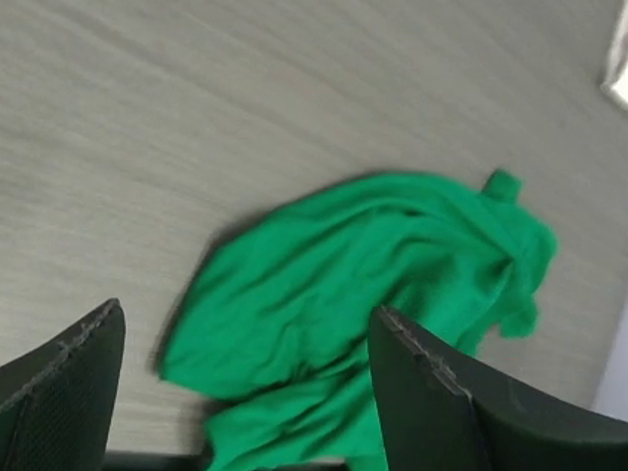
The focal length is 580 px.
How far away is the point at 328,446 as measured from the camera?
1.350ft

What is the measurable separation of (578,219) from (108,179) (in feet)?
1.820

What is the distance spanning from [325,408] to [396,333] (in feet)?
1.003

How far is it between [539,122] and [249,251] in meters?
0.367

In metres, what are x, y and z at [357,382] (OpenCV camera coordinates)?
(0.031, 0.107, 0.425)

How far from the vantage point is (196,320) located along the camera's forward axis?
35.9 centimetres

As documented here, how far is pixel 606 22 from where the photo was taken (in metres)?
0.645

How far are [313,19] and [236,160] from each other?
0.109 meters

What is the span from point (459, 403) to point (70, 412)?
65 mm

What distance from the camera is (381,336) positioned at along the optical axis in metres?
0.133

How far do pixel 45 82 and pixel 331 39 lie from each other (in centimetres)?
19.6

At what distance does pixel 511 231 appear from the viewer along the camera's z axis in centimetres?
55.6

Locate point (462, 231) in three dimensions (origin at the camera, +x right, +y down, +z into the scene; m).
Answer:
(0.125, -0.003, 0.504)

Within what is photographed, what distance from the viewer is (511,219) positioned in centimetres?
55.6

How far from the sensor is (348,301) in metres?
0.422

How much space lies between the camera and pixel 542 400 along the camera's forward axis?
0.085 meters

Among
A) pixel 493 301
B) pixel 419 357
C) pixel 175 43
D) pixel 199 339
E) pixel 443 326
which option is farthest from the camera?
pixel 493 301

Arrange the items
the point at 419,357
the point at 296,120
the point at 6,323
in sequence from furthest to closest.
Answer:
the point at 296,120, the point at 6,323, the point at 419,357

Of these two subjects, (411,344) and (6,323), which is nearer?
(411,344)

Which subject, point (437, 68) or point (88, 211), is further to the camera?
point (437, 68)

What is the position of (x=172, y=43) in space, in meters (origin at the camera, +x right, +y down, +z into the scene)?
(-0.080, -0.109, 0.324)

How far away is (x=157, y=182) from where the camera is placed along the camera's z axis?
0.334 metres

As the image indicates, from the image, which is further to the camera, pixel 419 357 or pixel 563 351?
pixel 563 351
